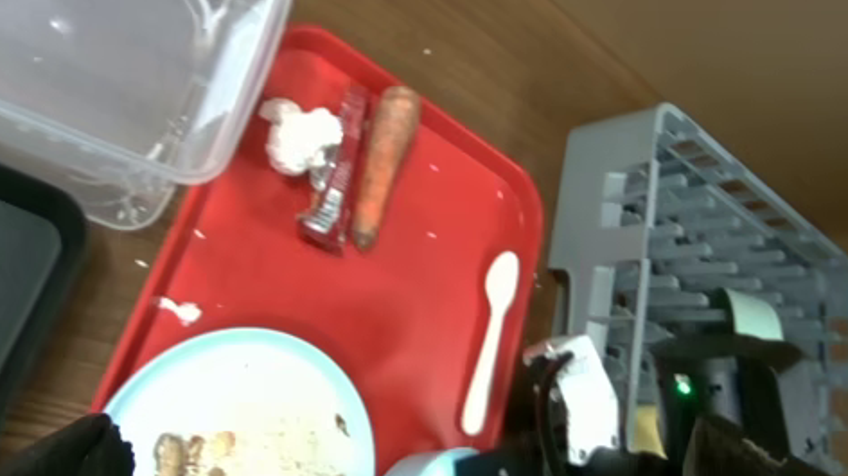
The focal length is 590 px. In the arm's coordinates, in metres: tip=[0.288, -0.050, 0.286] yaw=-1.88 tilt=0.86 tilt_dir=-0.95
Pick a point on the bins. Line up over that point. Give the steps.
Bins: at (31, 31)
Spot straight below the gripper: (115, 376)
Error right in the picture ≈ -0.065 m
Error up in the picture ≈ 0.196 m
Picture right, in the arm's axes = (cos(yaw), sin(yaw)) = (cos(-1.88), sin(-1.88)) = (-0.304, -0.953)
Picture up, in the arm's axes = (-sin(yaw), cos(yaw)) = (0.953, -0.304)
Move = error right * picture right + error up * picture up = -0.065 * (-0.304, -0.953) + 0.196 * (0.953, -0.304) = (0.207, 0.002) m
Target = tip + move = (0.288, -0.050) + (0.207, 0.002) = (0.495, -0.048) m
Length of the move = sqrt(0.207^2 + 0.002^2) = 0.207 m
Lined up before moving (within 0.02 m)? 0.207 >= 0.02, so no
